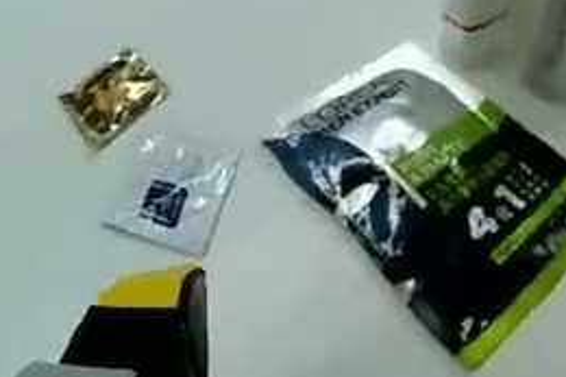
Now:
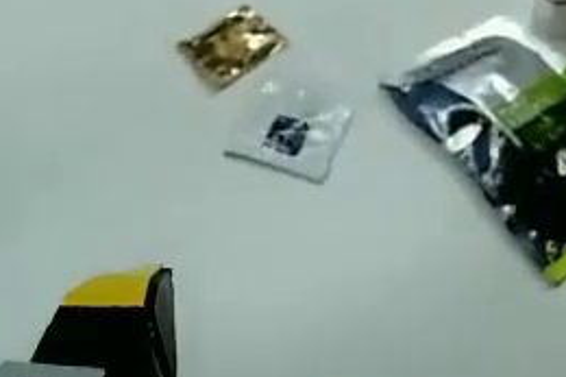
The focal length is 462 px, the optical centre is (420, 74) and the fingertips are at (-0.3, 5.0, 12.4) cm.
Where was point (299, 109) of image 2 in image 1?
[177, 171]
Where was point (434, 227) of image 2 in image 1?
[325, 310]
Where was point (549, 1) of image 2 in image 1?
[459, 27]
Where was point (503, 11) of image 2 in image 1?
[409, 39]
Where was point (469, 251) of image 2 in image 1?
[365, 338]
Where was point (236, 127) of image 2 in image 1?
[112, 194]
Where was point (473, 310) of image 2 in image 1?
out of view
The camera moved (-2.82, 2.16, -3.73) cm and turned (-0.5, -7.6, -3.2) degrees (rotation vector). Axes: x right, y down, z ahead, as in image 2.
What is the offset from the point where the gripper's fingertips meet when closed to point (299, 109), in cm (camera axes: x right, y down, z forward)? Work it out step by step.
Match in image 1: (177, 171)
Lens distortion: too large to triangulate
Estimated depth ≈ 26.2 cm
Right of the camera ≈ -7.1 cm
Down from the camera ≈ 2.0 cm
Offset = (right, down, depth) − fingertips = (-7.1, 2.0, 26.2) − (-0.3, 5.0, 12.4) = (-6.8, -3.0, 13.8) cm
Would the fingertips close on that exact spot? no
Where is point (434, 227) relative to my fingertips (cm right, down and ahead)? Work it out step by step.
Match in image 1: (325, 310)
Lens distortion: too large to triangulate
Estimated depth ≈ 21.5 cm
Right of the camera ≈ 0.6 cm
Down from the camera ≈ 7.4 cm
Offset = (right, down, depth) − fingertips = (0.6, 7.4, 21.5) − (-0.3, 5.0, 12.4) = (0.9, 2.4, 9.1) cm
Would the fingertips close on that exact spot? no
